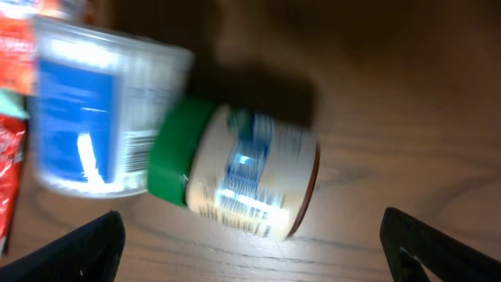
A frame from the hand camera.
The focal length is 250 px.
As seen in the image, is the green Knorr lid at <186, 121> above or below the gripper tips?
above
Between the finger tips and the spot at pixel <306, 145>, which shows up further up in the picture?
the spot at pixel <306, 145>
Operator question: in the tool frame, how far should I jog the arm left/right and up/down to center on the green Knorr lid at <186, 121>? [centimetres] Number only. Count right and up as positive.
-3.1, 2.6
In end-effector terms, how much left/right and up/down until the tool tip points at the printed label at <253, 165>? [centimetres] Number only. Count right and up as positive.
0.2, 1.1
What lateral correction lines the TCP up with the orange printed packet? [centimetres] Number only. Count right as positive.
-14.5
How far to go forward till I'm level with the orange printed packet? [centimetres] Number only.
10.1
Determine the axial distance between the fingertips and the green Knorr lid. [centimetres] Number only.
5.0
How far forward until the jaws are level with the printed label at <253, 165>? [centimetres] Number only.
3.2
